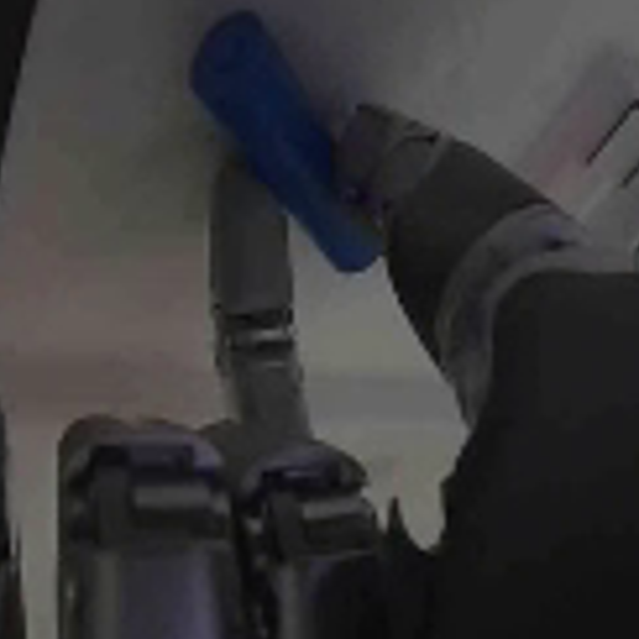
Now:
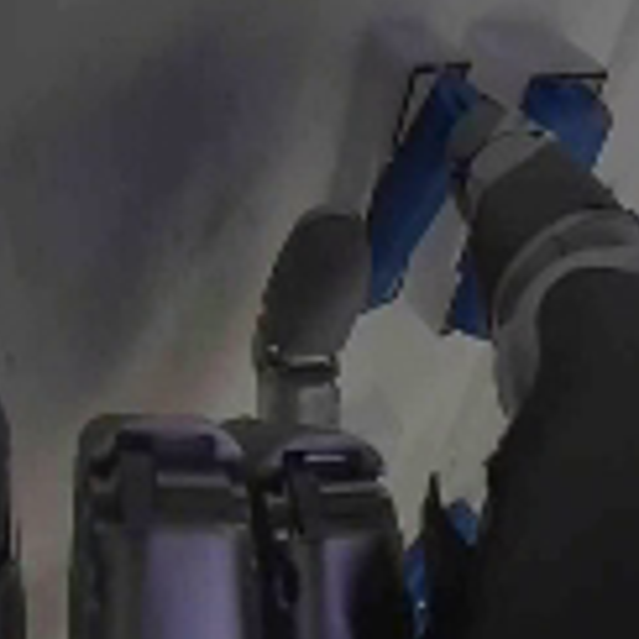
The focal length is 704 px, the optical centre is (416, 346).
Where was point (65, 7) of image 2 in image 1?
out of view
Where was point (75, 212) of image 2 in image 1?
[325, 49]
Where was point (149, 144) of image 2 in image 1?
[405, 30]
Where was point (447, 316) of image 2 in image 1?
hidden
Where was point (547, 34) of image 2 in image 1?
out of view
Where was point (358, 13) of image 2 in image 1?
[599, 29]
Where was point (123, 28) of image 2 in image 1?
out of view
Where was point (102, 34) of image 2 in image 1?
out of view
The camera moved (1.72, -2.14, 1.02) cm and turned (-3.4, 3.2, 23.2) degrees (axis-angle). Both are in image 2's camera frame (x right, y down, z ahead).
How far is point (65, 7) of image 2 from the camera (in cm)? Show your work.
Same point in image 1: out of view, so can't triangulate
Depth ≈ 9.1 cm
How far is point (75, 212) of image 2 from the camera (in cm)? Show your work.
Same point in image 1: (325, 49)
Lens distortion: too large to triangulate
Depth ≈ 11.2 cm
